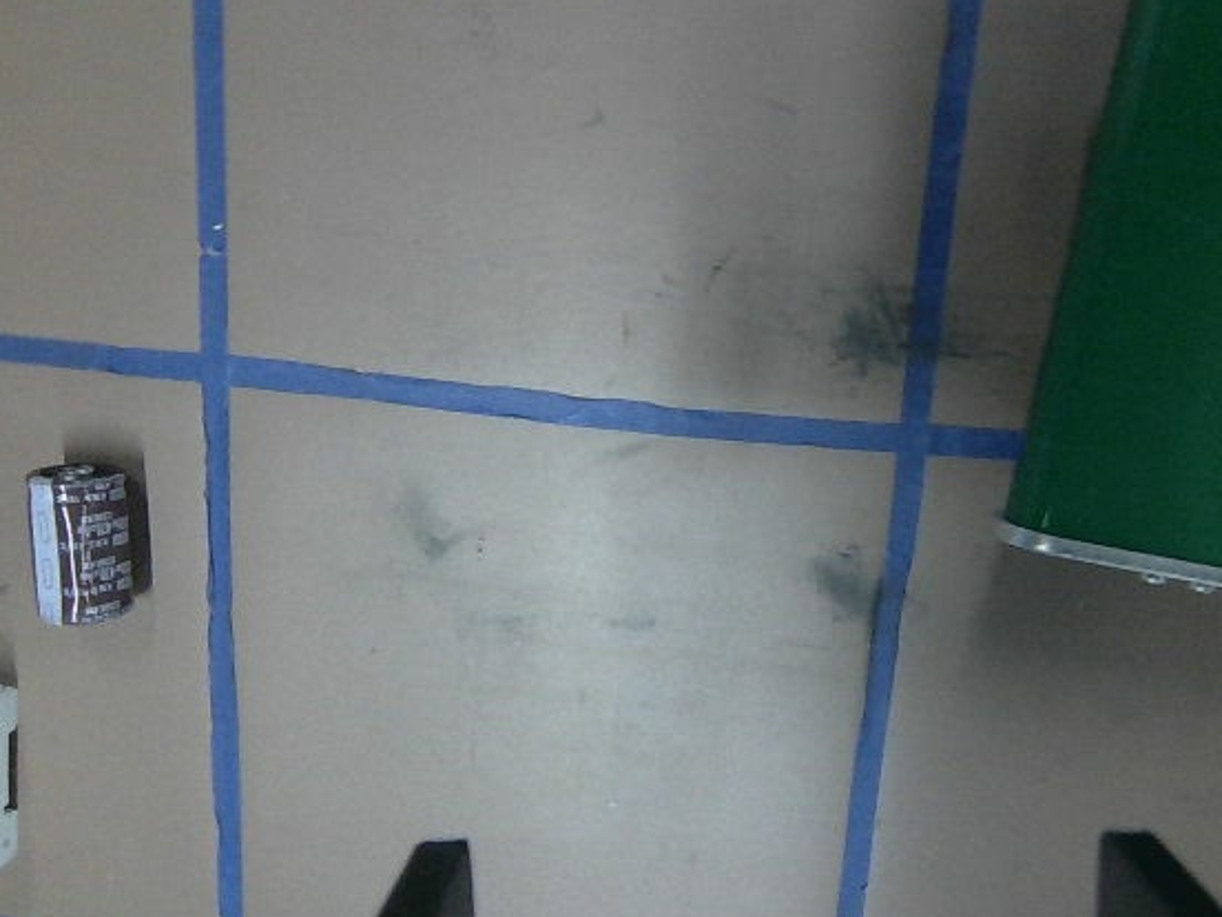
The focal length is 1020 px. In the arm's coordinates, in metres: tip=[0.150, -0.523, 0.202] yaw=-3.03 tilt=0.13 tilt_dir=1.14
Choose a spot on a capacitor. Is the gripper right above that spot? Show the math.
Capacitor: at (89, 541)
Going straight down, the gripper lands at: (772, 527)
Offset right in the picture ≈ -0.230 m
Offset up in the picture ≈ 0.002 m
Picture right, in the arm's axes = (cos(yaw), sin(yaw)) = (cos(-3.03), sin(-3.03)) = (-0.994, -0.111)
Picture up, in the arm's axes = (-sin(yaw), cos(yaw)) = (0.111, -0.994)
Move = offset right * picture right + offset up * picture up = -0.230 * (-0.994, -0.111) + 0.002 * (0.111, -0.994) = (0.229, 0.024) m
Goal = tip + move = (0.150, -0.523) + (0.229, 0.024) = (0.379, -0.499) m
Length of the move = sqrt(0.229^2 + 0.024^2) = 0.230 m
Lined up (within 0.02 m)? 0.230 >= 0.02, so no
